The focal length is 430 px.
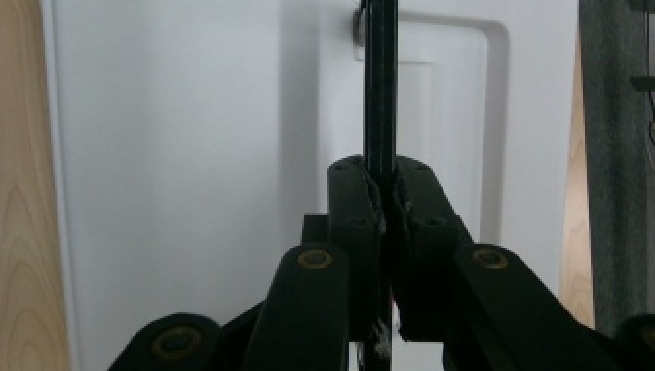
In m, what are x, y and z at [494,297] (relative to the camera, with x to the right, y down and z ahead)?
(0.026, 0.017, 0.064)

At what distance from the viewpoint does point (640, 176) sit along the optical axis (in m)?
1.265

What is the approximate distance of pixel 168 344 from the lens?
0.059 m

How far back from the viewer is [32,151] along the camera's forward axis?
0.878 feet

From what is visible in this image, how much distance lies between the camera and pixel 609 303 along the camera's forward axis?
124.8 centimetres

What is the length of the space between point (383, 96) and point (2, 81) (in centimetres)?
26.7

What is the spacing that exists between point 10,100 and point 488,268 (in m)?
0.300

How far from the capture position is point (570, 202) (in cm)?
39.9

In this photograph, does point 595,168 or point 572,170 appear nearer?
point 572,170

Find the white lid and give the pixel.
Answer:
(193, 82)

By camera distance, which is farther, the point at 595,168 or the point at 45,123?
the point at 595,168

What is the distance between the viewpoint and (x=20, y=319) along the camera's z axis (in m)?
0.271

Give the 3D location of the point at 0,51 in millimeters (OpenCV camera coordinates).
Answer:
(-198, -82, 260)

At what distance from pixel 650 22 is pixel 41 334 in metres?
1.648

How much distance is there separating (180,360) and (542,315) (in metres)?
0.050

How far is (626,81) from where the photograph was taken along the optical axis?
123.2 cm

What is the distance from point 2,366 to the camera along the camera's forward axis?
0.884ft

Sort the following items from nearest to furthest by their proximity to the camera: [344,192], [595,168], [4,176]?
[344,192], [4,176], [595,168]
